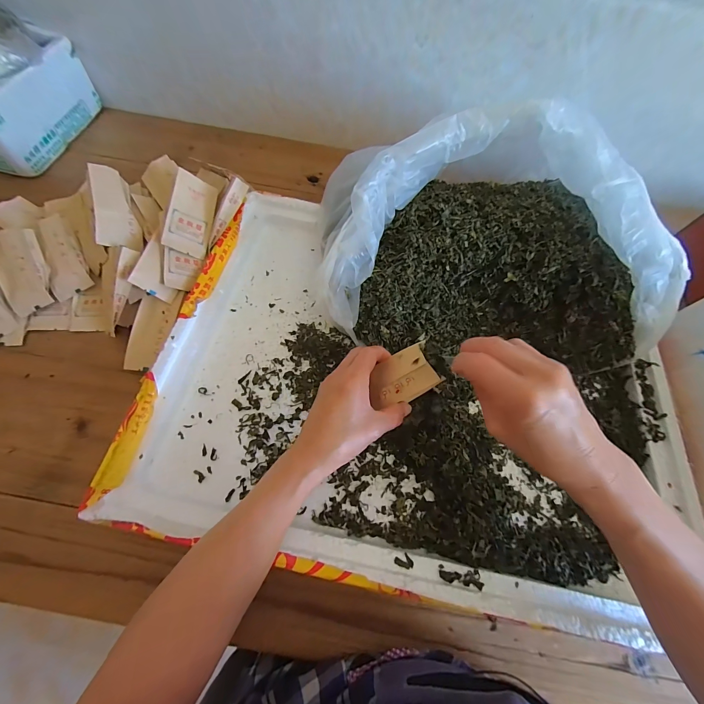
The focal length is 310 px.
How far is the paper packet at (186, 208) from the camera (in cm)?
40.8
